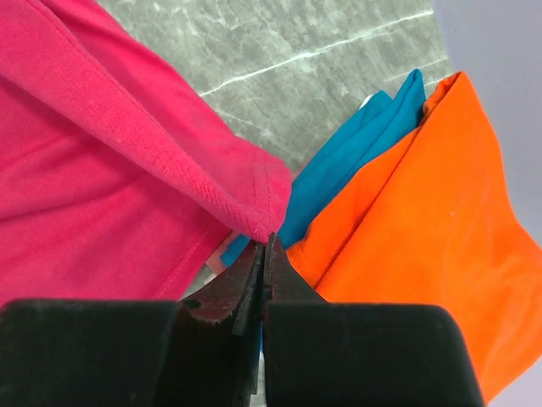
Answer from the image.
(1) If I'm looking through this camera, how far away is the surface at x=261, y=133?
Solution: ~9.5 inches
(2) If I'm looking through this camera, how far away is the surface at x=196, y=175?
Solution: ~5.8 inches
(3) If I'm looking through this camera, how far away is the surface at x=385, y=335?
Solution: ~1.3 inches
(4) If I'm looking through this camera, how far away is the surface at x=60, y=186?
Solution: ~7.0 inches
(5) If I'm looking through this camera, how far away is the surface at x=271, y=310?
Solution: ~1.3 inches
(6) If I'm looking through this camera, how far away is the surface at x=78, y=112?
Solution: ~6.2 inches
